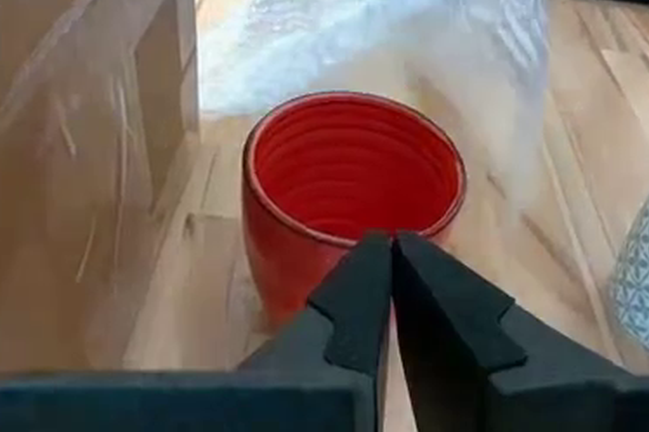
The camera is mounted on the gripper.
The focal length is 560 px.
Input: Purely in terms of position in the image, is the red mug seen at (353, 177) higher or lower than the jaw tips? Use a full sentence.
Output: In the image, the red mug seen at (353, 177) appears higher than the jaw tips.
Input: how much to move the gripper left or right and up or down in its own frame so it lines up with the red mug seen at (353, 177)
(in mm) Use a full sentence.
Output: The sideways and vertical offset from the gripper's axis to the red mug seen at (353, 177) is 4 mm to the left and 45 mm down.
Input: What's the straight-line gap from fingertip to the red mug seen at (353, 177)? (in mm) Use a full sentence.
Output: Measured from the fingertips, the red mug seen at (353, 177) is 157 mm away.
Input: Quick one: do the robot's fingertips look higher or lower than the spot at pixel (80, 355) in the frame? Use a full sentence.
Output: The robot's fingertips are higher in the frame.
